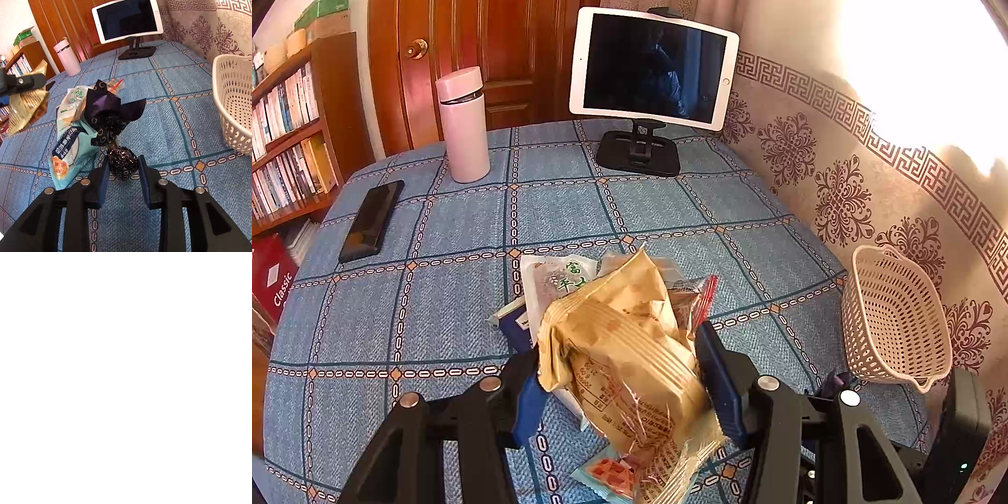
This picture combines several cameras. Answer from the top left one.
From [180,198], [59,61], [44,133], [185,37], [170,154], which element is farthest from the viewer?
[59,61]

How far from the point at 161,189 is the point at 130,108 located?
0.058 metres

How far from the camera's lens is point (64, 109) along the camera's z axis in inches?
9.48

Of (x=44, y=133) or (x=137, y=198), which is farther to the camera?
(x=44, y=133)

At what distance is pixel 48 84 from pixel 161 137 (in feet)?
1.975

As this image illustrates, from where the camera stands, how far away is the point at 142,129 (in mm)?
179

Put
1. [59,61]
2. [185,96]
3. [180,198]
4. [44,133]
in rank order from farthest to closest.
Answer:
[59,61], [44,133], [185,96], [180,198]

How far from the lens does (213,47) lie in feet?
0.770

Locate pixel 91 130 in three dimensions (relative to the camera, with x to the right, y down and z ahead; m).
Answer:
(-0.047, 0.006, 0.163)

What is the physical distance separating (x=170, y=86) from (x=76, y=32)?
3.386 feet

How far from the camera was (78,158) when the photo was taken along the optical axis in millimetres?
151

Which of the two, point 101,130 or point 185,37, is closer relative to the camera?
point 101,130

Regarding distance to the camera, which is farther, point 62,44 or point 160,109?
point 62,44

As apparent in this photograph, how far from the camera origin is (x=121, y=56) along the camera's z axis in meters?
0.430

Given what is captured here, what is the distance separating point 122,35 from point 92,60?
23.5 cm

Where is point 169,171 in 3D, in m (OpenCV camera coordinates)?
(0.050, 0.052, 0.129)

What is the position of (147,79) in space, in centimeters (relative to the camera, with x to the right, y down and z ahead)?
(5.0, -10.9, 27.0)

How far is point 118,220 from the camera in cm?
10.5

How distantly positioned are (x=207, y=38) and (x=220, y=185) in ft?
1.389

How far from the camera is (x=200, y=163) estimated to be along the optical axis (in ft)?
0.395

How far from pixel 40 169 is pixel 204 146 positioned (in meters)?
0.270

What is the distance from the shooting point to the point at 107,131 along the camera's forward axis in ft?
0.314

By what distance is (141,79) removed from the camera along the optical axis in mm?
276
